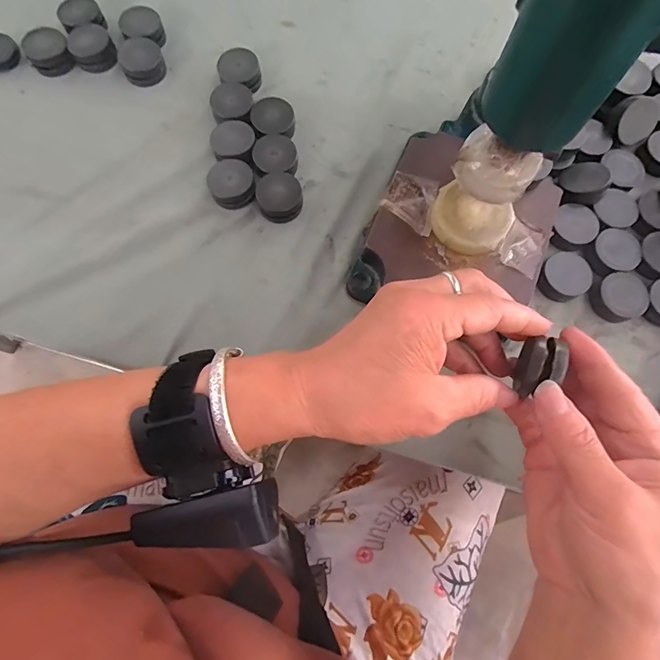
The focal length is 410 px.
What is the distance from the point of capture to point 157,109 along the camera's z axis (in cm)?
32.8

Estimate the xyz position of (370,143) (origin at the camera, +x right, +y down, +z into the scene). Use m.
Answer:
(0.032, -0.146, 0.318)

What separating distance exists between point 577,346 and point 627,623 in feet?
0.389

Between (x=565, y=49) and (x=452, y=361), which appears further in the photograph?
(x=452, y=361)

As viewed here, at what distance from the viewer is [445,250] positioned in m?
0.263

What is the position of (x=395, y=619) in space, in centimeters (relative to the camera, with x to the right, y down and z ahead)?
(4.9, 21.6, 30.3)

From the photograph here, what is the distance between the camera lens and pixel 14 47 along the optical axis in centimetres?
32.8

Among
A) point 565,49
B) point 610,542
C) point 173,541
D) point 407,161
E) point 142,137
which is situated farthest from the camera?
point 142,137

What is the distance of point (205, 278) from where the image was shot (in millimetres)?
285

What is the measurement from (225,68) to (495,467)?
1.168 ft

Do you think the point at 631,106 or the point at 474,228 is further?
the point at 631,106

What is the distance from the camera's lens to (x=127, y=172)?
306mm

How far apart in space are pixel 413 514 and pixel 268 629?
15.1 cm

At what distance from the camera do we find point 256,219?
302 mm

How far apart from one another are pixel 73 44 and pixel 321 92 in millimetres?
201

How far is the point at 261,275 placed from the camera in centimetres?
28.9

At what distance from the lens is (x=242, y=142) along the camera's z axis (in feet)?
0.996

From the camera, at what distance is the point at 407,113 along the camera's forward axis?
328 mm

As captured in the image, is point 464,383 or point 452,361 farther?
point 452,361

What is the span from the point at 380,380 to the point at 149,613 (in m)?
0.156

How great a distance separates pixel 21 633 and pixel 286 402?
0.432 feet

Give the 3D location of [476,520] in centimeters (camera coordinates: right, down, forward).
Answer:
(11.8, 15.3, 32.7)

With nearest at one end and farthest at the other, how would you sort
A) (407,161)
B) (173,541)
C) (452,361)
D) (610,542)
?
1. (610,542)
2. (173,541)
3. (452,361)
4. (407,161)
